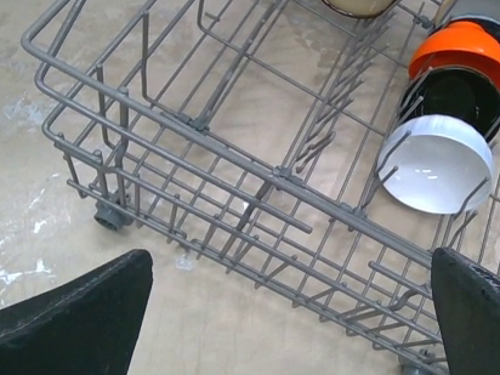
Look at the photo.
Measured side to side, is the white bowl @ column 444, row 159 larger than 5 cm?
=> Yep
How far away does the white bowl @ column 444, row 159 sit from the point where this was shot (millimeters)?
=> The white bowl @ column 444, row 159 is at a depth of 484 mm.
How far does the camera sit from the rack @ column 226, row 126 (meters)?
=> The rack @ column 226, row 126 sits 0.522 m from the camera.
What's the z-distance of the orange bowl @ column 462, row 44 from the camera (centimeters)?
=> The z-distance from the camera to the orange bowl @ column 462, row 44 is 49.0 cm.
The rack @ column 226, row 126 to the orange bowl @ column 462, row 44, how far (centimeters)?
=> The vector from the rack @ column 226, row 126 to the orange bowl @ column 462, row 44 has a length of 26.7 cm.
